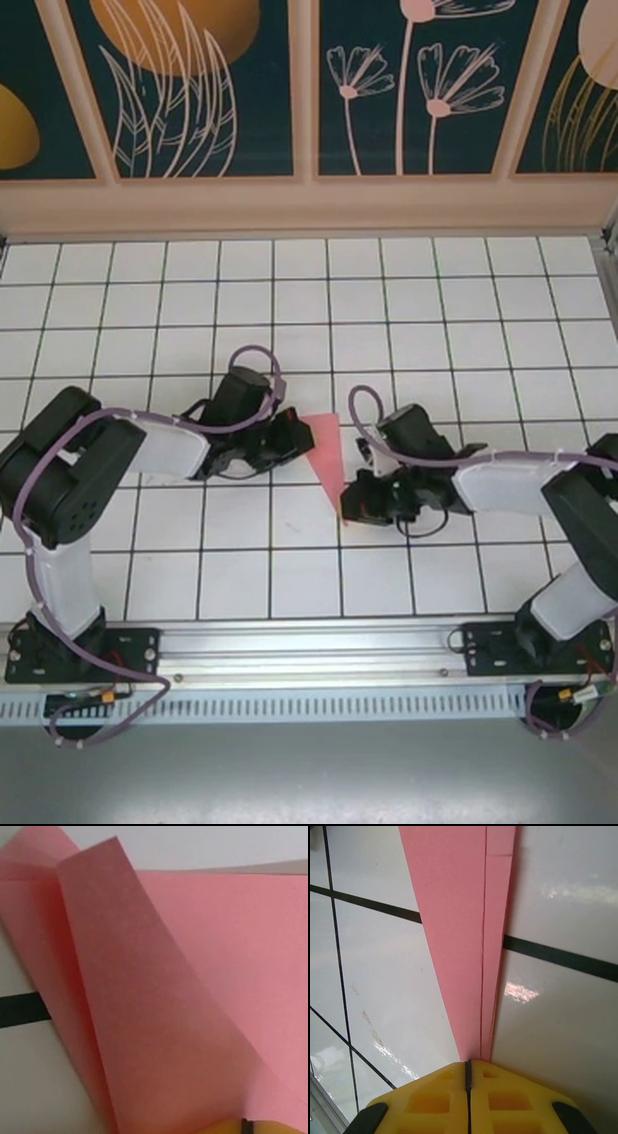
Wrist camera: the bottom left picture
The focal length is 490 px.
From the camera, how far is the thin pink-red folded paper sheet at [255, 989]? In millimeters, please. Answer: 90 millimeters
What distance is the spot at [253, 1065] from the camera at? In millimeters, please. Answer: 88 millimeters
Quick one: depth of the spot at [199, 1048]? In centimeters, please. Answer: 7.9 centimeters
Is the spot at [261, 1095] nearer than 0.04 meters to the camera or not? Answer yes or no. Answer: No
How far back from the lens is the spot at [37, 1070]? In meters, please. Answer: 0.070 meters
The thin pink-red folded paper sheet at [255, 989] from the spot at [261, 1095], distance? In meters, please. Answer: 0.020 meters
